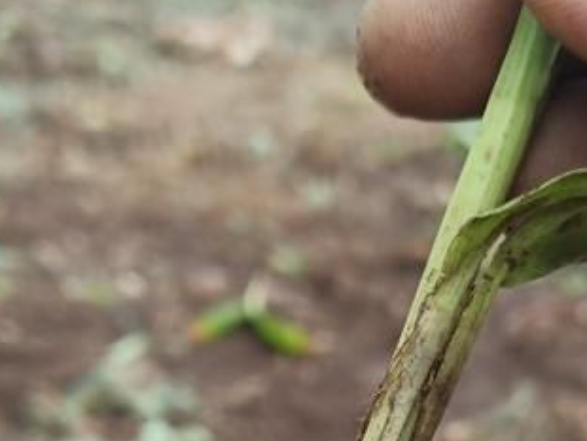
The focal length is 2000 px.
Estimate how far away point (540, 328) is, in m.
0.91
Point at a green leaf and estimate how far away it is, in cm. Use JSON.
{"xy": [254, 324], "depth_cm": 87.5}
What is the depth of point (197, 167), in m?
1.09
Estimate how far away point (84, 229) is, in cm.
96.9
